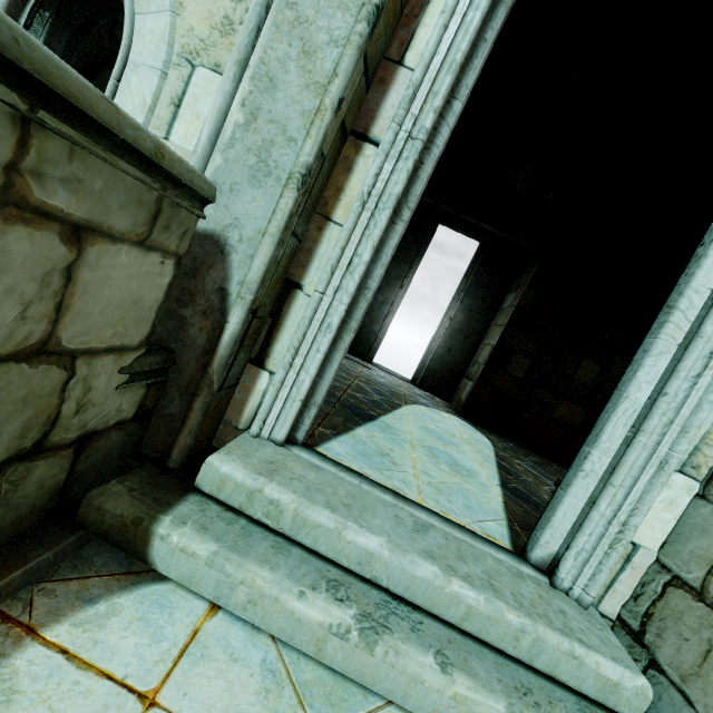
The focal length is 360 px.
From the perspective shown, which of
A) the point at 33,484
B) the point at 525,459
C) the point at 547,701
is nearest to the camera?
the point at 33,484

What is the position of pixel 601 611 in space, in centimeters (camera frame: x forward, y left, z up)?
(206, -141, -147)

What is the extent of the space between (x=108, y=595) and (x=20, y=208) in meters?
1.37

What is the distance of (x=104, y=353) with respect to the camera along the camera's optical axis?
1355mm

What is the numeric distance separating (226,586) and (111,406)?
0.89m

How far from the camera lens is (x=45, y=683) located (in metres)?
1.05

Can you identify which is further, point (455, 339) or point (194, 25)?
point (455, 339)

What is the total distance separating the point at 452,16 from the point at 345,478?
102 inches

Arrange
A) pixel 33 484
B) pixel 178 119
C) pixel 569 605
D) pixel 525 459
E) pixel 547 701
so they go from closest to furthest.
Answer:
pixel 33 484, pixel 547 701, pixel 569 605, pixel 178 119, pixel 525 459

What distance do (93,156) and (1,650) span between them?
1.48 m

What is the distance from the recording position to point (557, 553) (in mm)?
2143

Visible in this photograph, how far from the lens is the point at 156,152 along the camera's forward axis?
1146mm

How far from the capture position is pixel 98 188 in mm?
1018

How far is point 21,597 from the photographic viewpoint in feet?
4.02

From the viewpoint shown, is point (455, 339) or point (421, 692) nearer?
point (421, 692)

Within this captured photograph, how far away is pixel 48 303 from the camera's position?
1034mm

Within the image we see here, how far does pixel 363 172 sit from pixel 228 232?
0.84 m

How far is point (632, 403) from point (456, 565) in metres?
1.36

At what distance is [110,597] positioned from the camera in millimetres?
1355

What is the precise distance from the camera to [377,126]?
6.53ft

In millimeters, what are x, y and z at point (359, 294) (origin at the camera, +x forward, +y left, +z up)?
(2166, -17, 376)

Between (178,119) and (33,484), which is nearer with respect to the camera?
(33,484)

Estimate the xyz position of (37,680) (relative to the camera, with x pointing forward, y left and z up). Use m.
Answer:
(1.05, 0.94, -0.95)
